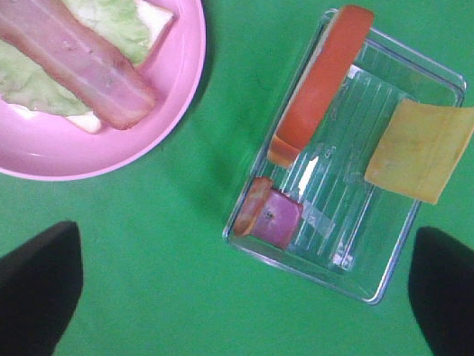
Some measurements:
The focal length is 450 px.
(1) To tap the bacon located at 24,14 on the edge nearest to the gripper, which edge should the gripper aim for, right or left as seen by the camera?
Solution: Right.
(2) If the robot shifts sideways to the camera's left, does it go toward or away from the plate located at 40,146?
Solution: Toward.
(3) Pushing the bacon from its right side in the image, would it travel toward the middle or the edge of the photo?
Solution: The edge.
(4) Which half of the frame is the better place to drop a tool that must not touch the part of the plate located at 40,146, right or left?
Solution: Right.
